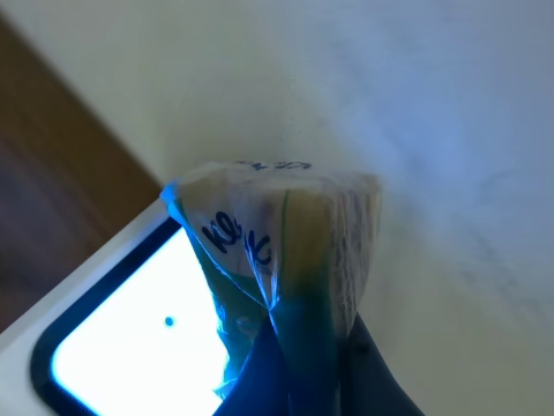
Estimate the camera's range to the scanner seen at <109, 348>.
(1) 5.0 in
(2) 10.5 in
(1) 5.0 in
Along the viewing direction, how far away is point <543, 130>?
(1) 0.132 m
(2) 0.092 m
(1) 0.132 m
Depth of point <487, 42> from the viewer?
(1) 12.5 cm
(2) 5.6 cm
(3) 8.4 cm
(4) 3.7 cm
(1) 12.5 cm
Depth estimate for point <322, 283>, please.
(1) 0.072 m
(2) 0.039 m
(1) 0.072 m
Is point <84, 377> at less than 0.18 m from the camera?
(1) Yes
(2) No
(1) Yes
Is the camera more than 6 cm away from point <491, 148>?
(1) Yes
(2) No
(1) Yes
